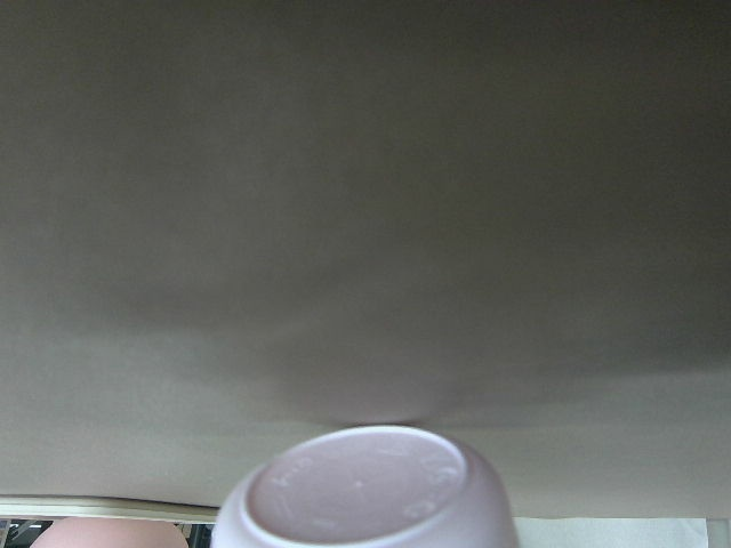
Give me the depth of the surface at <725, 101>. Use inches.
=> Roughly 1.6 inches.
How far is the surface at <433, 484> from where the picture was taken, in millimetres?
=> Roughly 119 millimetres.
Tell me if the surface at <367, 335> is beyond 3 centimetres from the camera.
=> Yes.
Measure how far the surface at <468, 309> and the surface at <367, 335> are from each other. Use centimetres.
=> Roughly 1.8 centimetres.
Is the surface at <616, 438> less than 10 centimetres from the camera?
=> No.
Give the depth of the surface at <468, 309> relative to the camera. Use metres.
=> Roughly 0.076 metres.
